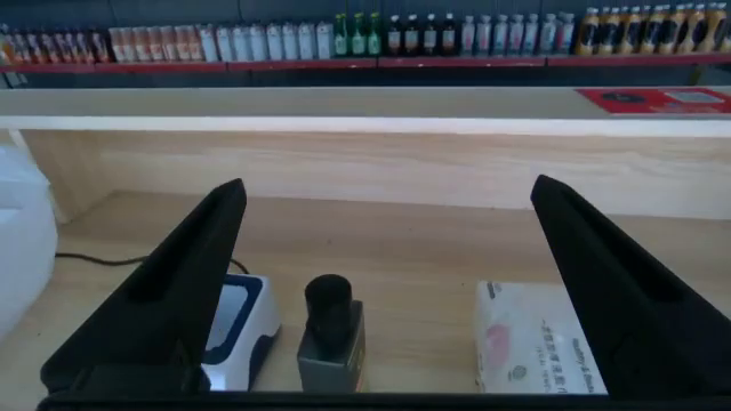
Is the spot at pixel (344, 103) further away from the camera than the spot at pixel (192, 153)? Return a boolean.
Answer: false
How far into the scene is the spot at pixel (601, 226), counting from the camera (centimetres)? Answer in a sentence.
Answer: As far as I can tell, the spot at pixel (601, 226) is 9.7 centimeters from the camera.
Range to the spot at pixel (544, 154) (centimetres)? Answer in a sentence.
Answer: The spot at pixel (544, 154) is at a depth of 54.1 centimeters.
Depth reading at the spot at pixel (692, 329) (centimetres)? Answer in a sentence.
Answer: The spot at pixel (692, 329) lies at roughly 6.9 centimeters from the camera.
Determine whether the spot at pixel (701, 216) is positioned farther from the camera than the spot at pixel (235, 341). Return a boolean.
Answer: true
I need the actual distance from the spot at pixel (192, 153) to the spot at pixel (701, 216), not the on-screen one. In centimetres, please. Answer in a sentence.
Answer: As the crow flies, the spot at pixel (192, 153) to the spot at pixel (701, 216) is 80.2 centimeters.
